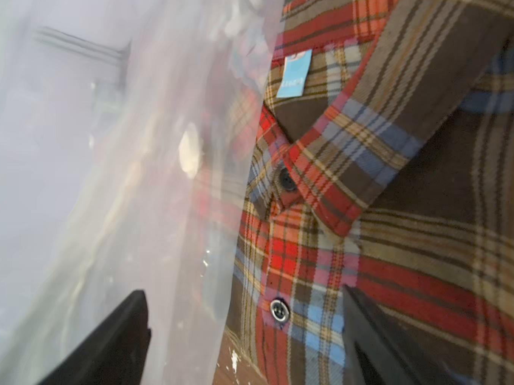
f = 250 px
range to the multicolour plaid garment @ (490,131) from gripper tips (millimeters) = 122
